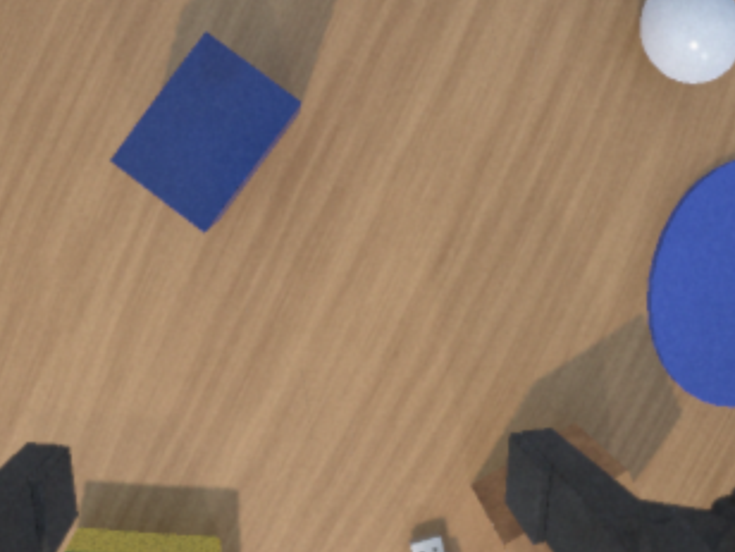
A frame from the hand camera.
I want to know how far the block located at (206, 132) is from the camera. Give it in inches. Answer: From where the picture was taken, the block located at (206, 132) is about 7.5 in away.
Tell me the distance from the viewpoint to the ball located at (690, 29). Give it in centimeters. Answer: From where the picture was taken, the ball located at (690, 29) is about 21.5 cm away.
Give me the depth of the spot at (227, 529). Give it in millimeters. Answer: Along the camera's viewing axis, the spot at (227, 529) is 262 mm out.
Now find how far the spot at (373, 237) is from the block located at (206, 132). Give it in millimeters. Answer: As the crow flies, the block located at (206, 132) to the spot at (373, 237) is 80 mm.
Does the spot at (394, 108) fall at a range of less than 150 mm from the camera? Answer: no
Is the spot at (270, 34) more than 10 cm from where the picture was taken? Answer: yes
